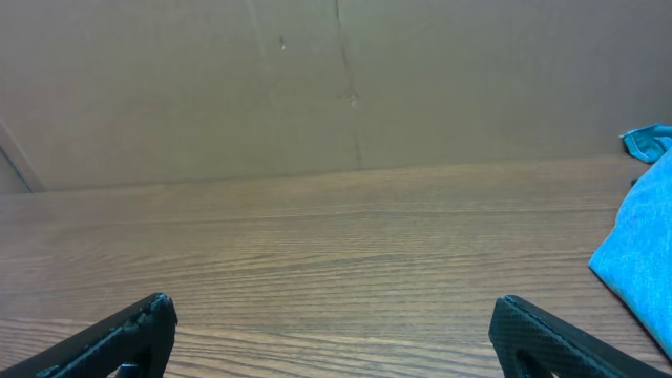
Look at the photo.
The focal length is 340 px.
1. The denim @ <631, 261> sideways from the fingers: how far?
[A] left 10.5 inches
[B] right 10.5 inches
B
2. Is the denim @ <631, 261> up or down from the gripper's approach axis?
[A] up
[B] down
B
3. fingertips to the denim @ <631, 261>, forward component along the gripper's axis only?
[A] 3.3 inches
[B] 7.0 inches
B
